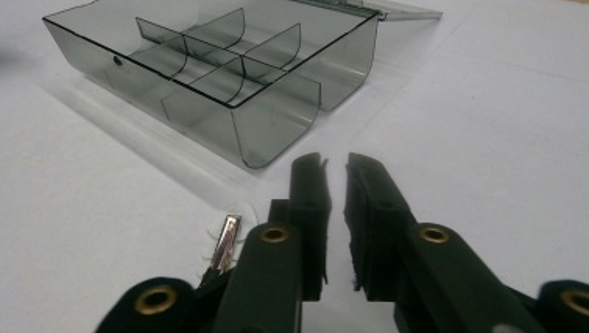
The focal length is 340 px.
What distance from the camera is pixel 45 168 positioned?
7.46 inches

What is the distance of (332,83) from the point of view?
193mm

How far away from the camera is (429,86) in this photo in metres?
0.222

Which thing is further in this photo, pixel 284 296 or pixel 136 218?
pixel 136 218

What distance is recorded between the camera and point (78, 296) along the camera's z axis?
5.27 inches

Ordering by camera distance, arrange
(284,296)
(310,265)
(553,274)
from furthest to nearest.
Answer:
(553,274) → (310,265) → (284,296)

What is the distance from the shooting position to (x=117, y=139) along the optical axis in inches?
8.01

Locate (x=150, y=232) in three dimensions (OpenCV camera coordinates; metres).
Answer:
(-0.064, 0.030, 0.153)

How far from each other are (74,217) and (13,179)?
0.053 metres

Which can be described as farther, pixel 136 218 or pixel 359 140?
pixel 359 140

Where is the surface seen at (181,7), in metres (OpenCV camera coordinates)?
(-0.097, -0.138, 0.296)

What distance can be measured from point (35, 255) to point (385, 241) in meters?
0.155

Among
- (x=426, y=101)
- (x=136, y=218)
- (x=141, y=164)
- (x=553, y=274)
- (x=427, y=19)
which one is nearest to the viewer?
(x=553, y=274)

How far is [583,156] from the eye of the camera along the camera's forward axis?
0.554ft

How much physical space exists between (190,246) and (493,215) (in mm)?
134

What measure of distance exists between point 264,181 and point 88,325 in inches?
3.61

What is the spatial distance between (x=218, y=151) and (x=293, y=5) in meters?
0.125

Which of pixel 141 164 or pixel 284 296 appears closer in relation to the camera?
pixel 284 296

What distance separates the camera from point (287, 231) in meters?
0.069

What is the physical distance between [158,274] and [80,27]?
0.656 feet

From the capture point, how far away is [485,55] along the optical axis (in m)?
0.247

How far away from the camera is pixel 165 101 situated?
0.583 feet

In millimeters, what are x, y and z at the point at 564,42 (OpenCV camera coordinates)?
(209, -96, 254)
